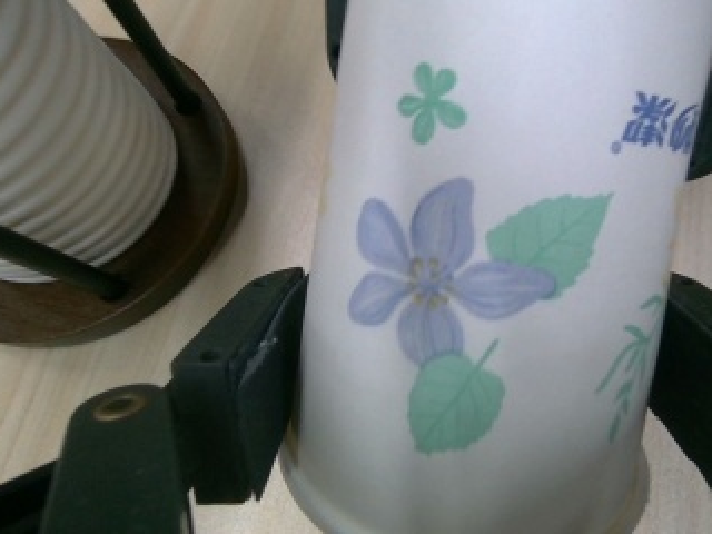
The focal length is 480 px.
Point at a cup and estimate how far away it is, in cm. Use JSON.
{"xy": [517, 110], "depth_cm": 4.9}
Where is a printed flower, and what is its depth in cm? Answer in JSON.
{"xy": [495, 288], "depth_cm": 5.3}
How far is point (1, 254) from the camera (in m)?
0.102
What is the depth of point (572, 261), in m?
0.053
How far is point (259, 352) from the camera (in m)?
0.067
